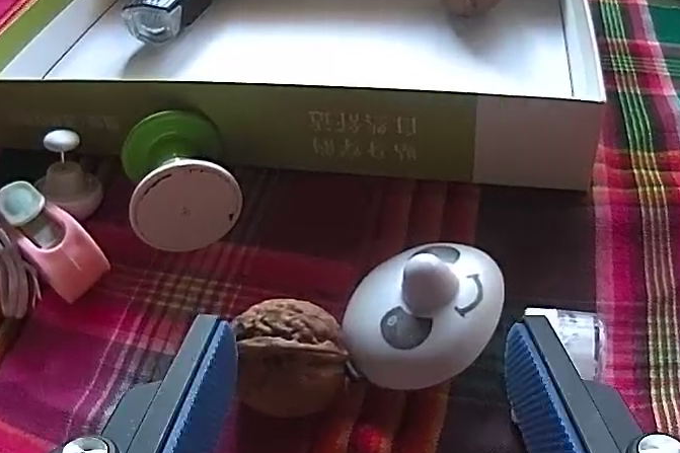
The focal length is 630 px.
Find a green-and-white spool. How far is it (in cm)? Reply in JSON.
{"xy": [177, 191], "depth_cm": 17.2}
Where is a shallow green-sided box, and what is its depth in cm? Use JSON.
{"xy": [531, 136], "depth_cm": 17.9}
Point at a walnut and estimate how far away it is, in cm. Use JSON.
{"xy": [290, 355], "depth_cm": 13.4}
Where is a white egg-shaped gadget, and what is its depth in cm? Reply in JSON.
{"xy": [427, 319], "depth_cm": 14.0}
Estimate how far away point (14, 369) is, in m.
0.16
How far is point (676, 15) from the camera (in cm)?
26.8
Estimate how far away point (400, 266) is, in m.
0.15
